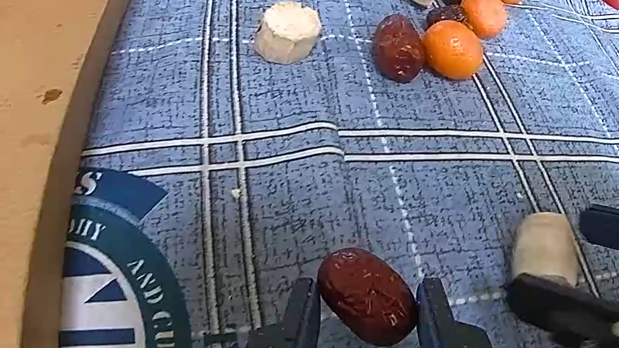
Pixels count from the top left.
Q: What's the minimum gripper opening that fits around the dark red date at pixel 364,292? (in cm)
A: 2.0
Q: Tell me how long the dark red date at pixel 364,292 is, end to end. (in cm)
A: 3.2
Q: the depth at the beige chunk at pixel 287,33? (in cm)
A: 20.6
